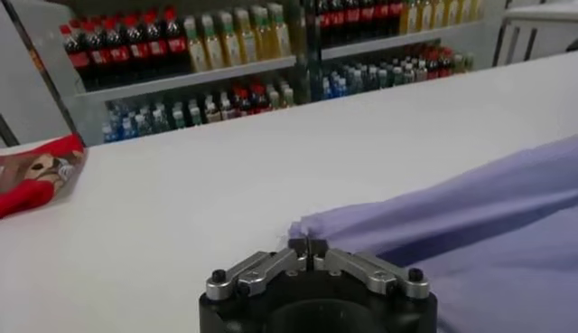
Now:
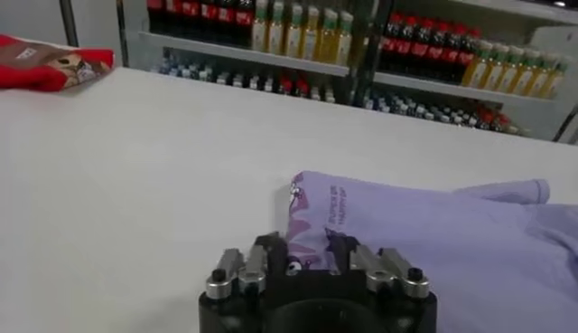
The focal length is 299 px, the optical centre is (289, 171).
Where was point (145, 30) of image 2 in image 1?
[82, 91]
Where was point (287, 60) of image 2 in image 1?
[234, 69]
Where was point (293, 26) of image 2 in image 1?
[228, 35]
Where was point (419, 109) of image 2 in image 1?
[371, 69]
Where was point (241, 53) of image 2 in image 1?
[186, 80]
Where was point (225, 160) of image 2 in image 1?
[252, 206]
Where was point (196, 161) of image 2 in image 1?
[227, 219]
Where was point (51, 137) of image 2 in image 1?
[75, 254]
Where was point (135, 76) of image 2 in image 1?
[112, 151]
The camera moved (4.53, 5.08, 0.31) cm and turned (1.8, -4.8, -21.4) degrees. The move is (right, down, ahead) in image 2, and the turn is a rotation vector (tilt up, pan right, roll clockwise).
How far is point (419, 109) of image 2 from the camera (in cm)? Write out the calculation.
In image 1: (371, 69)
Lens distortion: small
With the camera's turn undone = (371, 69) rotated by (-1.8, 4.8, 21.4) degrees = (428, 118)
Shift in x = 428 - 419 = 9 px, too small to triangulate
Depth ≈ 139.8 cm
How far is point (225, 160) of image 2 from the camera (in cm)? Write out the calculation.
In image 1: (252, 206)
Lens distortion: small
With the camera's turn undone = (252, 206) rotated by (-1.8, 4.8, 21.4) degrees = (265, 204)
Shift in y = 204 - 160 = 44 px
Pixels from centre = 204 - 171 = 33 px
Depth = (focal length × move down - pixels from centre × move ahead) / shift = (299 × 5.08 - 33 × 0.31) / 44 = (1518.92 - 10.23) / 44 = 1508.69 / 44 = 34.3 cm
